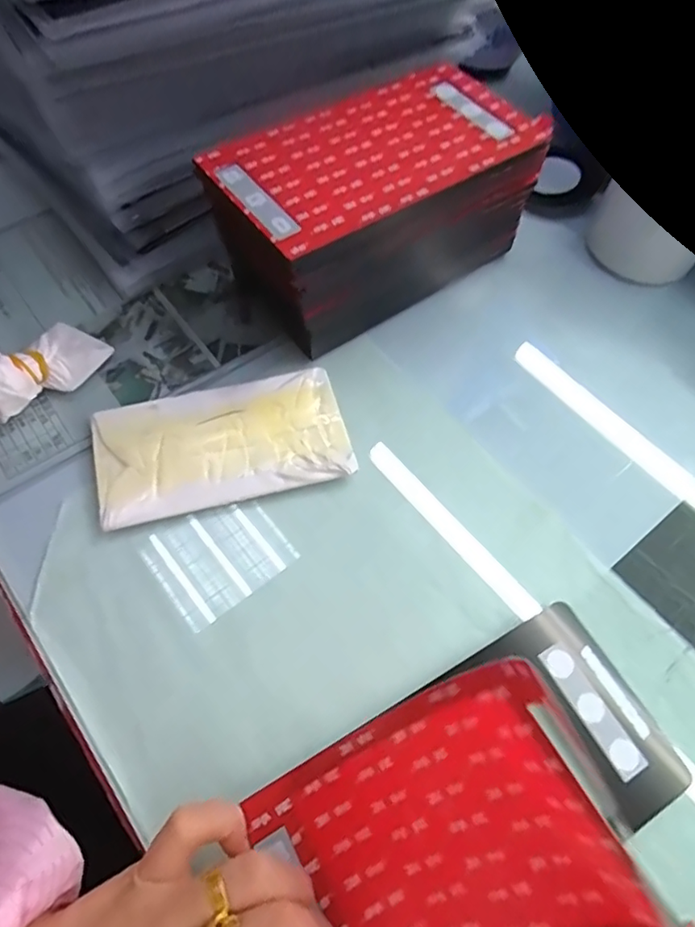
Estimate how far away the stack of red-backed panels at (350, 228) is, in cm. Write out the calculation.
Edge pixels: (240, 273), (549, 118)
Actual size ≈ 23.9 cm
Size in pixels = √((549 - 240)² + (273 - 118)²) = 346 px
Focal length ≈ 550 px
Distance = focal length × actual size / size in pixels = 550 × 23.9 / 346 = 38.0 cm
